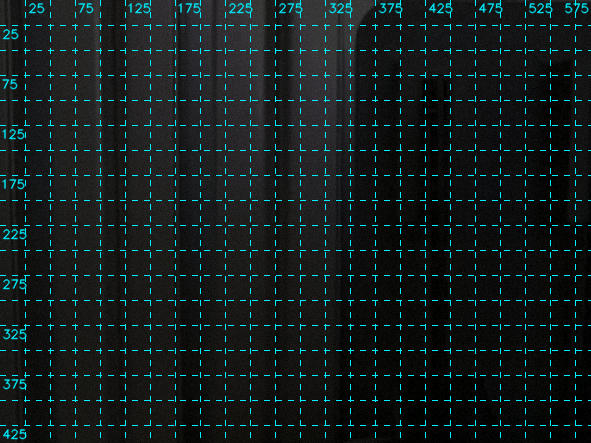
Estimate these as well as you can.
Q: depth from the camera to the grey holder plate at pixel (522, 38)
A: Approximately 17.6 cm.
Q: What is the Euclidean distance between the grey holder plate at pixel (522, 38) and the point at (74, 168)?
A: Approximately 11.1 cm.
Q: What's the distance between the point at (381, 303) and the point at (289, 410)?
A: Approximately 3.8 cm.
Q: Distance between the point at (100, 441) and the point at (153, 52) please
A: Approximately 9.8 cm.
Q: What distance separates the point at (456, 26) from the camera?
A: Approximately 17.7 cm.
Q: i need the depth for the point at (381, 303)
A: Approximately 18.8 cm.
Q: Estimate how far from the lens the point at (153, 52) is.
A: Approximately 19.1 cm.
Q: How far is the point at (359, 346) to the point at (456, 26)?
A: Approximately 7.9 cm.
